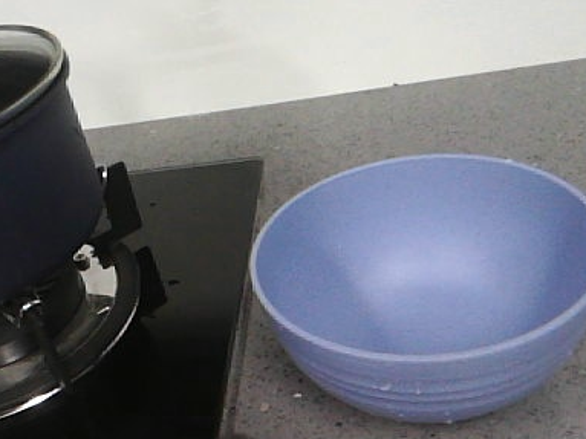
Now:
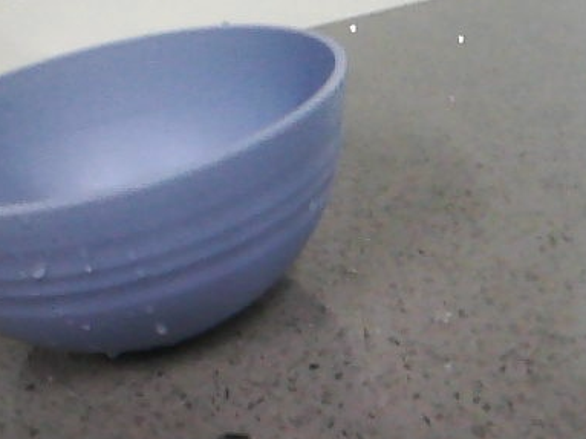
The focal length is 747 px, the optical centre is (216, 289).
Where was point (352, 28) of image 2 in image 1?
out of view
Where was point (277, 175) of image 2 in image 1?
[554, 349]
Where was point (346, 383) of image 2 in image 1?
out of view
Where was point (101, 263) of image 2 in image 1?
[427, 392]
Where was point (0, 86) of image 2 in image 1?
[327, 189]
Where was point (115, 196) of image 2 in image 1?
[450, 364]
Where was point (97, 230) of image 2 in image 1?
[432, 377]
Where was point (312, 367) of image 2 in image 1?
out of view
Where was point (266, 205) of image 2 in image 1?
[542, 365]
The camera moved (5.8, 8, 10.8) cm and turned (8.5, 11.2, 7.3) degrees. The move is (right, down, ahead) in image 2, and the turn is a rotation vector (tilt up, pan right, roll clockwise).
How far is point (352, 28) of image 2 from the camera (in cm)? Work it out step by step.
Same point in image 1: out of view, so can't triangulate
Depth by eye ≈ 52.0 cm
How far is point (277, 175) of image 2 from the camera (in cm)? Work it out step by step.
Same point in image 1: (554, 349)
Lens distortion: small
Without the rotation = (554, 349) rotated by (-8.5, -11.2, -7.3) degrees = (406, 422)
Shift in y = 422 − 175 = 247 px
Pixels from centre = 422 − 289 = 133 px
Depth = (focal length × move down − pixels from centre × move ahead) / shift = (747 × 8 − 133 × 10.8) / 247 = (5976 − 1436.4) / 247 = 4539.6 / 247 = 18.4 cm
